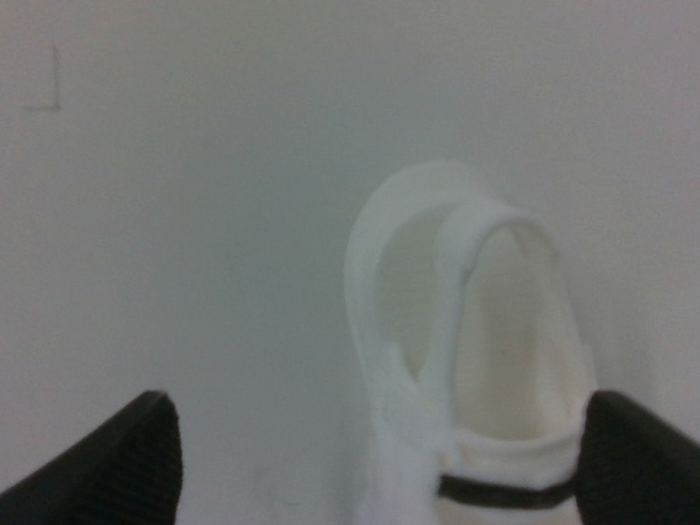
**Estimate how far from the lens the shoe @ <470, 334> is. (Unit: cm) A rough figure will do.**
18 cm.

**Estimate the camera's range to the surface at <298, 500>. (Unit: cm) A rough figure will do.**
18 cm.

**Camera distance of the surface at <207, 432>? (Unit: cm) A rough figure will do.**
17 cm.

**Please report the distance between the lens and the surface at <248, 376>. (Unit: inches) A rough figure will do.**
7 in.

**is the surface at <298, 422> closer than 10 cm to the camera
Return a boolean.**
False

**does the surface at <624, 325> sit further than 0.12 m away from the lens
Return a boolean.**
True

